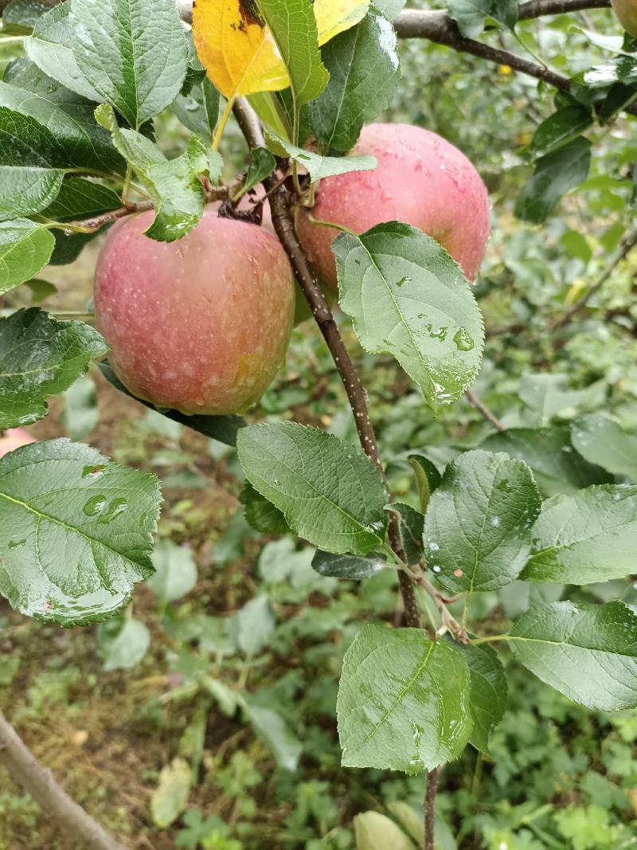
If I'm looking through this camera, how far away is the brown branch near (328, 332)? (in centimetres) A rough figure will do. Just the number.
34
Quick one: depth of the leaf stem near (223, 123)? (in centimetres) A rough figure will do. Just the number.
34
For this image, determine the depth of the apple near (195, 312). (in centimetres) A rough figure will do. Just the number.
34
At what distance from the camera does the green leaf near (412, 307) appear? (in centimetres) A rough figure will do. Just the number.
30
